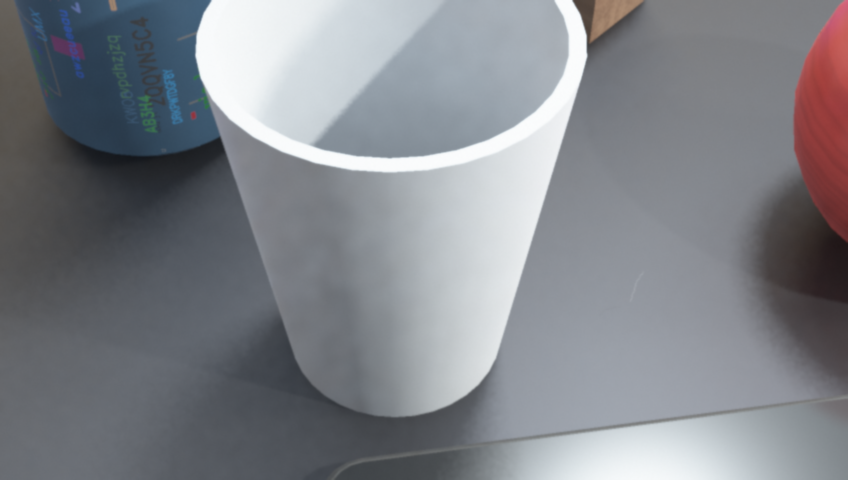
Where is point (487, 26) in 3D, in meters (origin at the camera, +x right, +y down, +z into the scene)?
(0.013, -0.044, 0.244)

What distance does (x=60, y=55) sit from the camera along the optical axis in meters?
0.292

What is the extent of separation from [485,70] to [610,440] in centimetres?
8.3

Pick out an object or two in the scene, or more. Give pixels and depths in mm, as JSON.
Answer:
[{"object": "cup", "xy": [398, 232], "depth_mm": 207}]

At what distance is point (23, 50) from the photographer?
350 millimetres

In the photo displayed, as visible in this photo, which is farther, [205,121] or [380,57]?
[205,121]

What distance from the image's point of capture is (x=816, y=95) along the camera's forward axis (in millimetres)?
270

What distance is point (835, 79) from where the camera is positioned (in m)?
0.263

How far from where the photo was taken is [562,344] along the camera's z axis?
279mm

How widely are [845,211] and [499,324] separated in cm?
8.5

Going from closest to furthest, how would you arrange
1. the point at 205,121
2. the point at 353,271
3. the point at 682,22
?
the point at 353,271, the point at 205,121, the point at 682,22

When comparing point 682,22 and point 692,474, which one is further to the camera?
point 682,22

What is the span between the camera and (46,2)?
0.280 metres

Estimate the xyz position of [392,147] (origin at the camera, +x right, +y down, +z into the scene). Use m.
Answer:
(-0.007, -0.021, 0.273)

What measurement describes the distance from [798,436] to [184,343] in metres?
0.140

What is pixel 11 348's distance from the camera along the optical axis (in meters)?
0.277

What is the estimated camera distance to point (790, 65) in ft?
1.143

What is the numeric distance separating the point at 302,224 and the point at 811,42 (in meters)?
0.208
